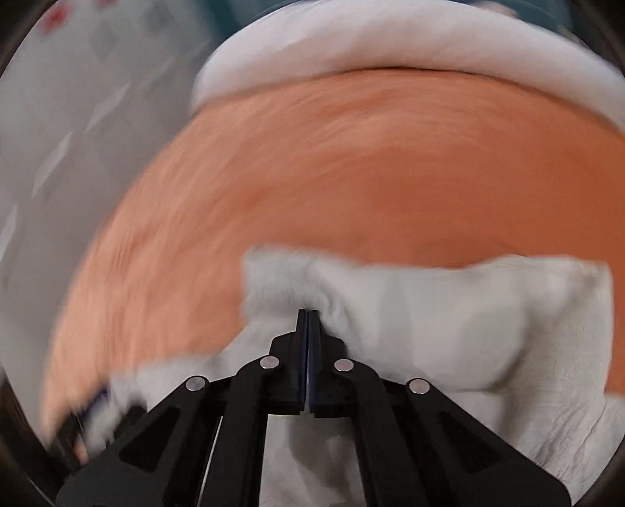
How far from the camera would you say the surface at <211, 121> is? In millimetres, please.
The surface at <211, 121> sits about 545 millimetres away.
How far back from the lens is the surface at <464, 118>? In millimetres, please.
Looks like 239 millimetres.
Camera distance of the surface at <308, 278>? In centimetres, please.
It's about 15.1 centimetres away.
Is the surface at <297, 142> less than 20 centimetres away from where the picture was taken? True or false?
False.
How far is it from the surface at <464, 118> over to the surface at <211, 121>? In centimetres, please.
It comes to 60.0 centimetres.
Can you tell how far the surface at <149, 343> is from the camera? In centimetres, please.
The depth is 21.2 centimetres.
